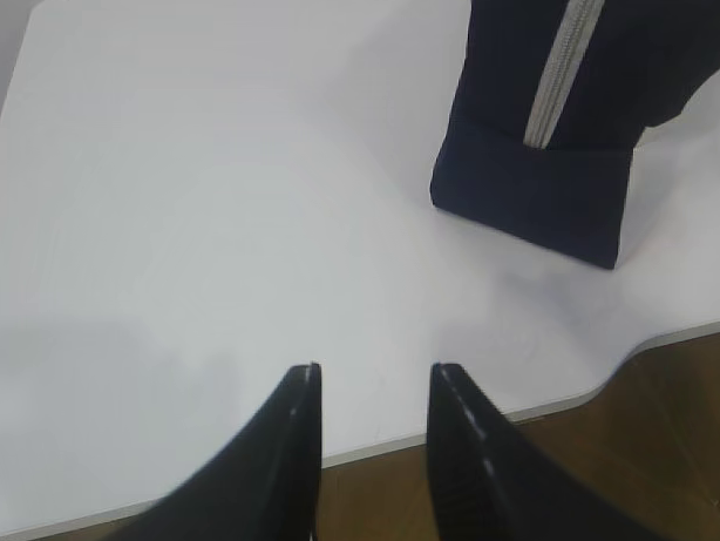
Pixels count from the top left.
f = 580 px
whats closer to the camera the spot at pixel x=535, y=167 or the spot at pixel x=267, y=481 the spot at pixel x=267, y=481
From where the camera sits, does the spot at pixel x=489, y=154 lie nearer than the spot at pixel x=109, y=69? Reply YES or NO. YES
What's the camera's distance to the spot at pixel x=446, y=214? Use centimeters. 43.1 centimetres
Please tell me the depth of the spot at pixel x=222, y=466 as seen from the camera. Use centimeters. 8.1 centimetres
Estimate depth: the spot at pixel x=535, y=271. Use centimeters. 39.4 centimetres
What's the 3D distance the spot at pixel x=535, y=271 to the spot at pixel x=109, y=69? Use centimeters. 46.3 centimetres
